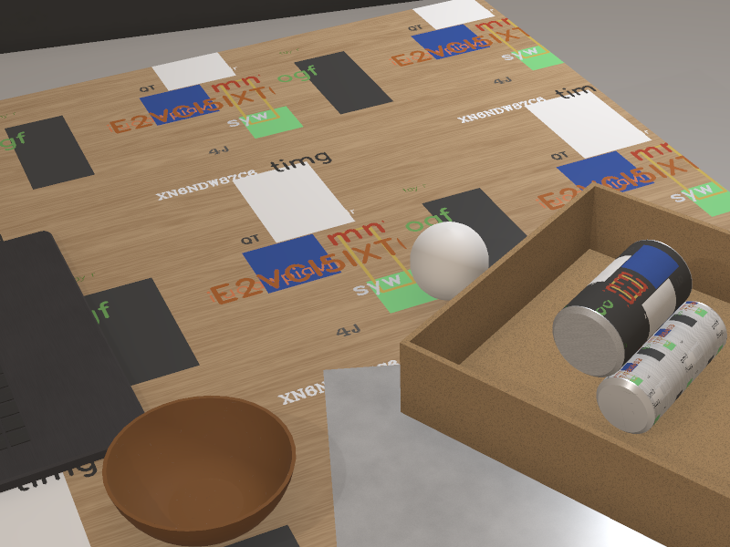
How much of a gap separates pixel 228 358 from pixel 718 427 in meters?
0.422

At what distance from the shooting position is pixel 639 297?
1064 millimetres

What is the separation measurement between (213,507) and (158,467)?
58mm

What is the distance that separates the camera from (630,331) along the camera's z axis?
3.435 ft

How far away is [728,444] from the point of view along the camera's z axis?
1.064 meters

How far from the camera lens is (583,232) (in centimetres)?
126.4

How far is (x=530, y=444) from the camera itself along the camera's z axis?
1.025m

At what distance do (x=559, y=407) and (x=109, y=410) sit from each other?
1.228 ft

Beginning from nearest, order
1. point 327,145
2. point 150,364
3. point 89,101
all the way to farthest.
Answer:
1. point 150,364
2. point 327,145
3. point 89,101

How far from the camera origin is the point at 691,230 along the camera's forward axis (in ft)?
3.938

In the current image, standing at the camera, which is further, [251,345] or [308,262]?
[308,262]

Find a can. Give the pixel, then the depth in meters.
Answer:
[622,308], 1.050 meters

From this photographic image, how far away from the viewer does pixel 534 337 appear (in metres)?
1.181

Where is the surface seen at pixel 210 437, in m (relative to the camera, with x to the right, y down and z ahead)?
(-0.123, 0.131, 1.061)

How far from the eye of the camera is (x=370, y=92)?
156.7 cm

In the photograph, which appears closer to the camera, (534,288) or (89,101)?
(534,288)

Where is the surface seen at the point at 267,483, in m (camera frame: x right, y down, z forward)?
(-0.075, 0.163, 1.028)

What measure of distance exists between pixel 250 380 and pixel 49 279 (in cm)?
24.4
